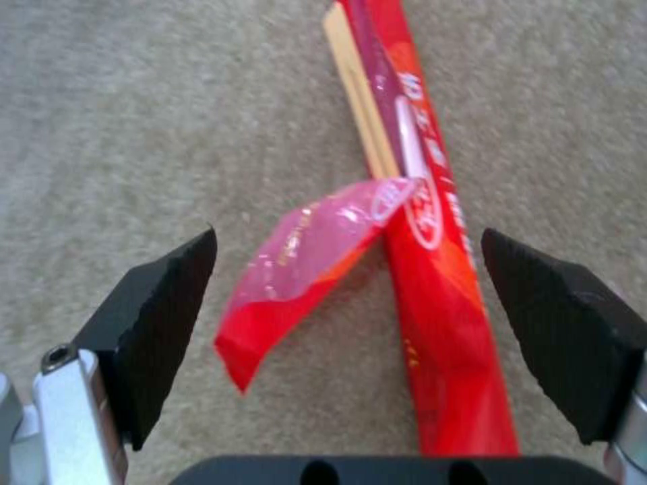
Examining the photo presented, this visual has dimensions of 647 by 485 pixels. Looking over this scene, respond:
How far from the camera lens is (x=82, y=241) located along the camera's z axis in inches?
8.09

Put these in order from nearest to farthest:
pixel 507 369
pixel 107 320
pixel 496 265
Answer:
pixel 107 320 → pixel 496 265 → pixel 507 369

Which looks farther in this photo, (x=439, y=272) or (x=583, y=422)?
(x=439, y=272)

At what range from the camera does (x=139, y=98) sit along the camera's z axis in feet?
0.702

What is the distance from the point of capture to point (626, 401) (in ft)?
0.230

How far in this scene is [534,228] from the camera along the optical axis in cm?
15.3

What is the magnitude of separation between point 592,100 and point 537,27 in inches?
1.54

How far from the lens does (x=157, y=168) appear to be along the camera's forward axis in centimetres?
20.2

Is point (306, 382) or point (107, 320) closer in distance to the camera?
point (107, 320)

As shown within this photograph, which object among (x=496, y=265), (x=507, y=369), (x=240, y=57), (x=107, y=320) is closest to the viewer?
(x=107, y=320)

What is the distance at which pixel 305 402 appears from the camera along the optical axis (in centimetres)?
16.2

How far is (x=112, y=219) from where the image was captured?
203 millimetres

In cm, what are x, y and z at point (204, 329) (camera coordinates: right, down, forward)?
(-6.6, 3.6, 17.9)

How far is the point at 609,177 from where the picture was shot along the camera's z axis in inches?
5.88

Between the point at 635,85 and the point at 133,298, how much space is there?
0.221m

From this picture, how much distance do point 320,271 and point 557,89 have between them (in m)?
0.139

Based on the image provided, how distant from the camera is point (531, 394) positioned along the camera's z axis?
143 mm

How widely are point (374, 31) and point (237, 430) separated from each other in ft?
0.563

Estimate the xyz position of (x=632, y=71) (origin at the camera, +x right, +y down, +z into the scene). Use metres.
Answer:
(0.150, -0.062, 0.155)

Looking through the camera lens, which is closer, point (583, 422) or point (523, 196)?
point (583, 422)

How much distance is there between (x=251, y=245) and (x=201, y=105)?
3.08 inches

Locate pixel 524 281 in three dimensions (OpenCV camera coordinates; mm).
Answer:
(63, 9, 101)

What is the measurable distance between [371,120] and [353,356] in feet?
0.300
